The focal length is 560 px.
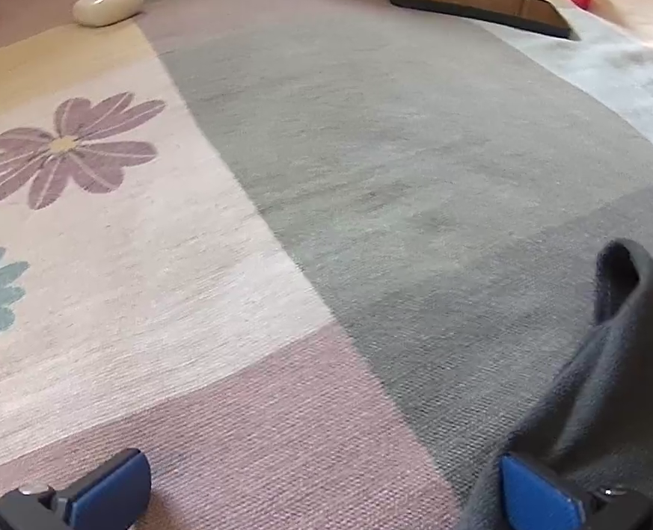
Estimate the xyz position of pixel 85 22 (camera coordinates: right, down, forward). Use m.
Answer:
(-0.185, -0.194, 0.377)

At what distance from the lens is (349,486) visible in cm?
14.8

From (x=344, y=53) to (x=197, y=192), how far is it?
0.529 ft

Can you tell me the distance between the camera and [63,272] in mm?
203

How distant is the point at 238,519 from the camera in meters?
0.139

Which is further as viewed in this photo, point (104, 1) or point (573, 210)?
point (104, 1)

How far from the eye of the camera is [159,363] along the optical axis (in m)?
0.175

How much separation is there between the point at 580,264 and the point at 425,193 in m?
0.073

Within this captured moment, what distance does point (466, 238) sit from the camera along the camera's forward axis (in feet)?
0.727

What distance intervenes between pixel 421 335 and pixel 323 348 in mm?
34

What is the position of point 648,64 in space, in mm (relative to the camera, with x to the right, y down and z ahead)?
(272, -179, 399)

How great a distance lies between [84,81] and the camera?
315mm

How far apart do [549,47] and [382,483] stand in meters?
0.370

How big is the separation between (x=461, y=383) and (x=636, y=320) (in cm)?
6.2

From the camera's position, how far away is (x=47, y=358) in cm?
17.5

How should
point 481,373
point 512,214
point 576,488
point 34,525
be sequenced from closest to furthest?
point 34,525, point 576,488, point 481,373, point 512,214

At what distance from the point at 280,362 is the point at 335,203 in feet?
0.272

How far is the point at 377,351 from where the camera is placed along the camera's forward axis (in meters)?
0.182

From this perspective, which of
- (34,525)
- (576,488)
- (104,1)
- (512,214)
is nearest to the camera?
(34,525)

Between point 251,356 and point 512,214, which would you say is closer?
point 251,356

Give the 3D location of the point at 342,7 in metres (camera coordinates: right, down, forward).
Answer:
(0.012, -0.202, 0.403)

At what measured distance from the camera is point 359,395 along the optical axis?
169 millimetres
